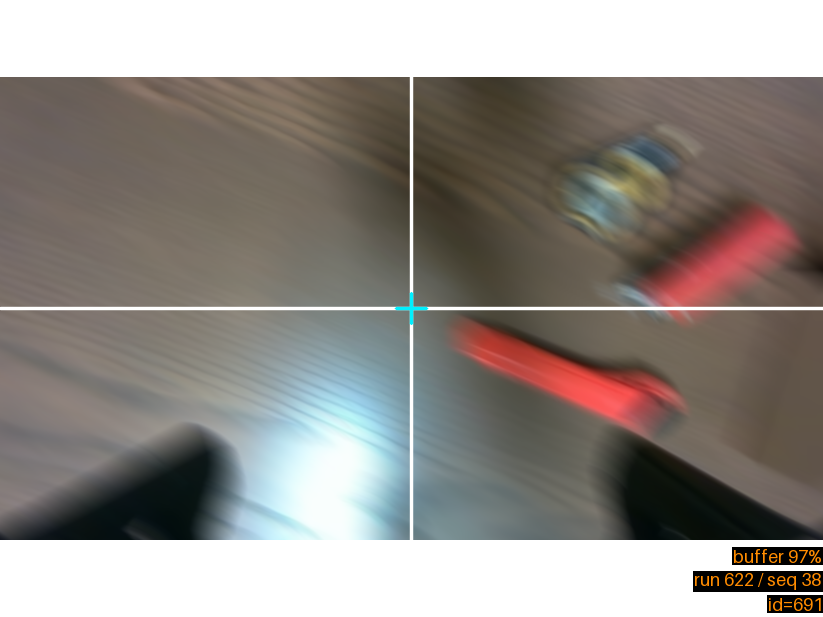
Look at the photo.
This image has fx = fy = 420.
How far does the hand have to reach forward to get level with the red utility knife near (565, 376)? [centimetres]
About 16.3 cm.

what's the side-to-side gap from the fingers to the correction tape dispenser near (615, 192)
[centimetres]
13.5 cm right.

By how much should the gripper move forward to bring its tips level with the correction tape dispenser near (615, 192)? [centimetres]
About 21.5 cm.

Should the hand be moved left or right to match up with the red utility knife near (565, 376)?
Right.

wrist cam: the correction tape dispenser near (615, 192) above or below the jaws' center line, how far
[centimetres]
2.0 cm up.

